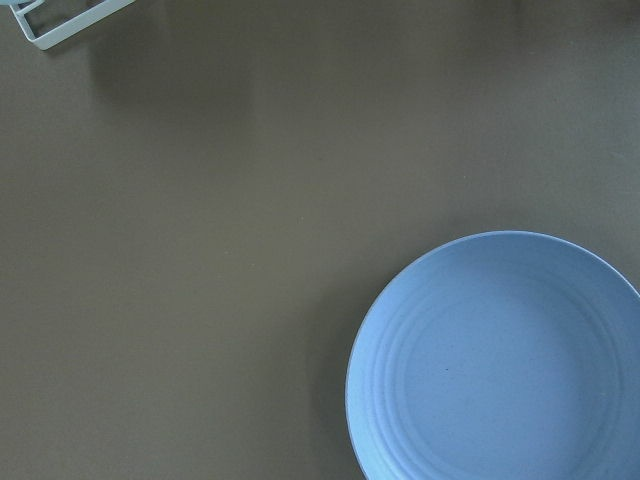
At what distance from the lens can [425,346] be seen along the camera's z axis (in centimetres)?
34.2

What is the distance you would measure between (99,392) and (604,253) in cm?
38.9

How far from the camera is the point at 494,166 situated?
13.73 inches

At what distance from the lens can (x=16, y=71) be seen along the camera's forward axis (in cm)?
34.9

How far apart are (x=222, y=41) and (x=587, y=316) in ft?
1.11

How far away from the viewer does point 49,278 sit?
343mm

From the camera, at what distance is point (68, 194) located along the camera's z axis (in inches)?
13.60

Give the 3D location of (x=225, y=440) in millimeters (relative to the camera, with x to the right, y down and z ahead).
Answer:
(-69, 144, 339)

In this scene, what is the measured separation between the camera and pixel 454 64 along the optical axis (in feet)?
1.15

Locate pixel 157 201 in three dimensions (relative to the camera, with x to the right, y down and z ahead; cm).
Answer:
(-12.1, -3.1, 34.5)

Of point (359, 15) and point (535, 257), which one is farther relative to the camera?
point (359, 15)

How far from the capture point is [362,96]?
0.35 meters

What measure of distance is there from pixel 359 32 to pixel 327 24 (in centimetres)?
2.5

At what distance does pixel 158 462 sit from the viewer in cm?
33.8

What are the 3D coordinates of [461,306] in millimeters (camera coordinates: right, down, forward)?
(104, 47, 343)

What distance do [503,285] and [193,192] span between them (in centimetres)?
23.9

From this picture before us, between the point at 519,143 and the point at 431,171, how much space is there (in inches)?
2.74

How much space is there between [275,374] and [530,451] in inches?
7.59

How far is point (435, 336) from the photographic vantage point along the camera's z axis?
34.2cm
